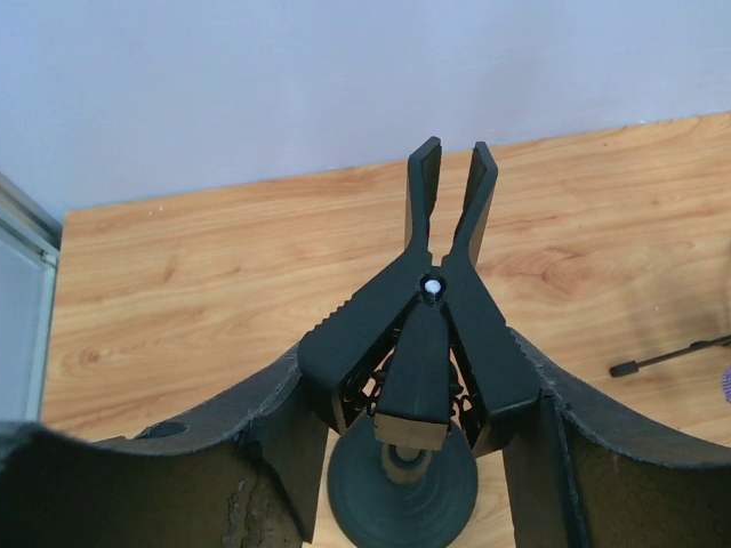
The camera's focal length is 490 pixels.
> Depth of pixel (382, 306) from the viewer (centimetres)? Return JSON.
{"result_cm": 11.4}
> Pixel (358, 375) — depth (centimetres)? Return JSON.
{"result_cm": 10.5}
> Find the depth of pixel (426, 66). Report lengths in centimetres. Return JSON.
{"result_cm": 40.2}
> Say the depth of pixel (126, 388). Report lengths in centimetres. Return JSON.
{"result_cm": 41.4}
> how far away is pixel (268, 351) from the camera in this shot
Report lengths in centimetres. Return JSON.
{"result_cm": 41.8}
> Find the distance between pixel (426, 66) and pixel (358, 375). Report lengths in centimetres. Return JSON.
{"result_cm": 35.6}
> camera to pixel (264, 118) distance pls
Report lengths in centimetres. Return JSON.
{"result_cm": 42.9}
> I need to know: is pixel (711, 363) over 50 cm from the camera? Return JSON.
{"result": false}
